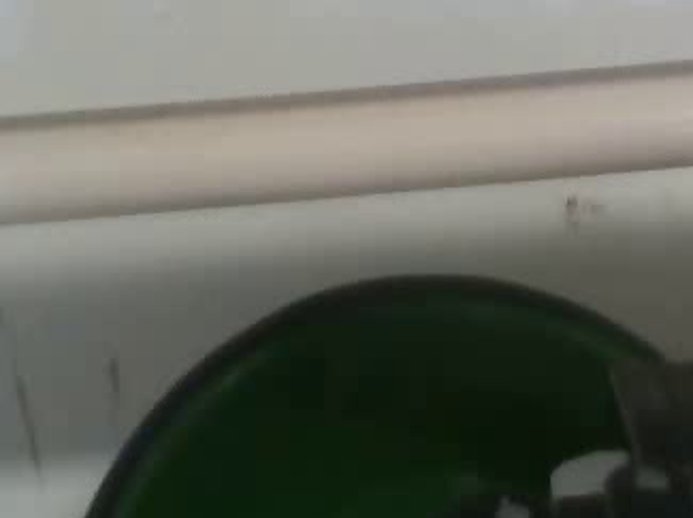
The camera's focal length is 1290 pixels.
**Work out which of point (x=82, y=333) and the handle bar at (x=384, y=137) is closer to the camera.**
handle bar at (x=384, y=137)

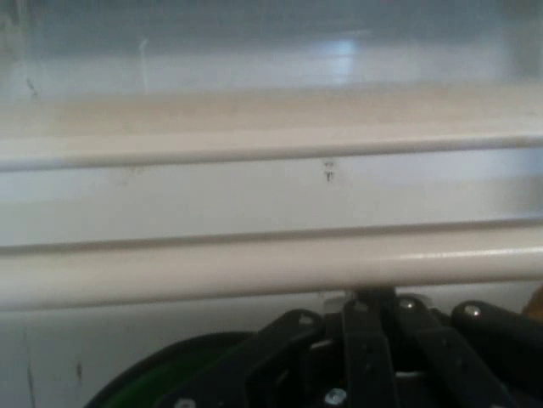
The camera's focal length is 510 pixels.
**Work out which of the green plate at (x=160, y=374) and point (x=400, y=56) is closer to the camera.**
green plate at (x=160, y=374)

